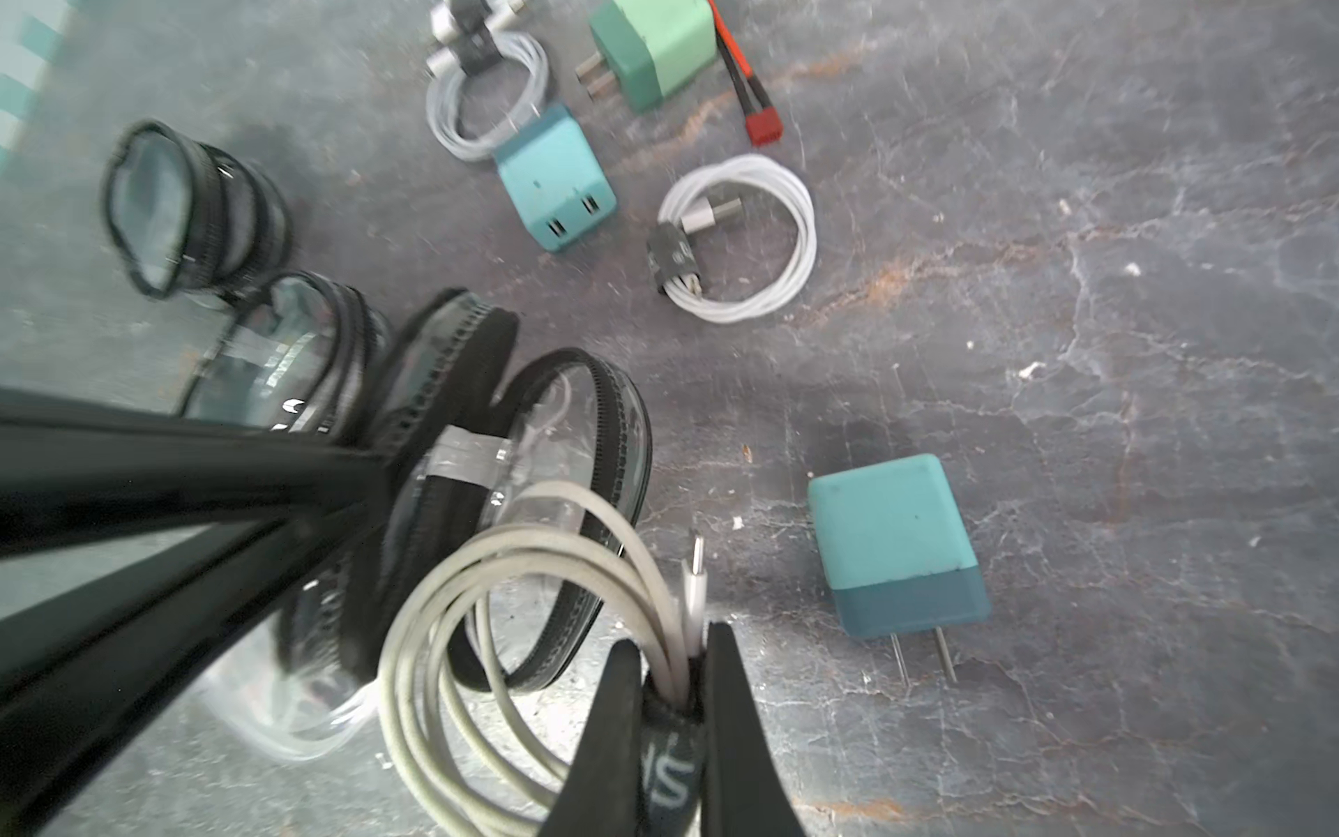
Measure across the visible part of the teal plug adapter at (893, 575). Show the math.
True size ≈ 4.2 cm
Endpoints: (832, 593), (974, 552)
Size in pixels = sqrt((974 - 832)^2 + (593 - 552)^2) = 148 px
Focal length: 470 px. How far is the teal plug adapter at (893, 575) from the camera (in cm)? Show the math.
Distance from the camera = focal length * true size / size in pixels = 470 * 4.2 / 148 = 13.3 cm
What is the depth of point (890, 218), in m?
0.188
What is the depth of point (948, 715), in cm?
15.1
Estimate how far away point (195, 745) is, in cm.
22.2
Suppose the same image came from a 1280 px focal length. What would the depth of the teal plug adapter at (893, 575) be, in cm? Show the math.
Distance from the camera = focal length * true size / size in pixels = 1280 * 4.2 / 148 = 36.3 cm
